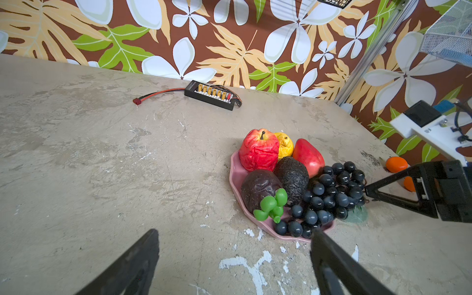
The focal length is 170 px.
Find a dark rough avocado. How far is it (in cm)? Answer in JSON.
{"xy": [290, 172], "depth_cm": 25.8}
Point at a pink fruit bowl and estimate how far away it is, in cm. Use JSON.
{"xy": [238, 173], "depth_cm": 29.3}
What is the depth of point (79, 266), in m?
0.168
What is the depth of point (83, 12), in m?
0.396
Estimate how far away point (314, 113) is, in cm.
60.3
